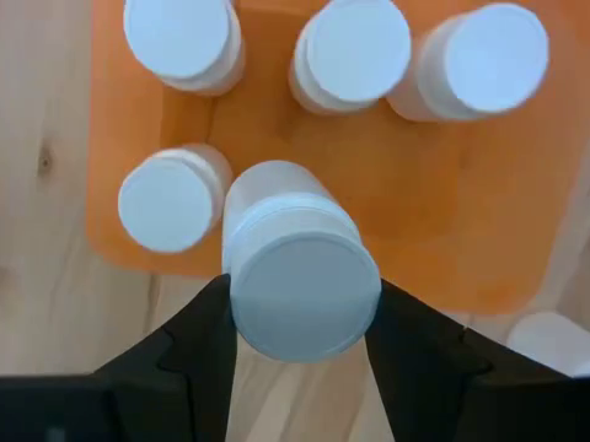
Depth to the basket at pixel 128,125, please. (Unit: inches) 9.0 in
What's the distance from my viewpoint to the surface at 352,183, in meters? 0.222 m
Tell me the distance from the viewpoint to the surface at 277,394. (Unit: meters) 0.249 m
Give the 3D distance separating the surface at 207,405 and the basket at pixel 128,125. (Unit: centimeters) 20.0 cm
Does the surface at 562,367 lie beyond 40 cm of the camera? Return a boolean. False
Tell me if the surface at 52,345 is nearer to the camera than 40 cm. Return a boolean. True
